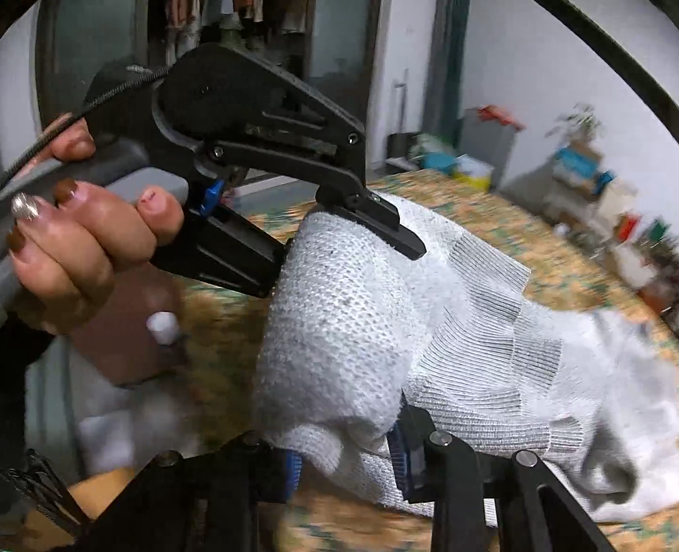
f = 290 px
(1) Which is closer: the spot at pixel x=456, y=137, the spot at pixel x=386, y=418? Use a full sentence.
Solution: Depth-wise, of the spot at pixel x=456, y=137 and the spot at pixel x=386, y=418, the nearer is the spot at pixel x=386, y=418.
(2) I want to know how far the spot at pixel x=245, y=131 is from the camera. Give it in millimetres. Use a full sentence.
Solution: Measured from the camera, the spot at pixel x=245, y=131 is 95 mm away.
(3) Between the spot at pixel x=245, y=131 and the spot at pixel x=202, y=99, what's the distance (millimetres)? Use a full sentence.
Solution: As the crow flies, the spot at pixel x=245, y=131 to the spot at pixel x=202, y=99 is 22 mm.
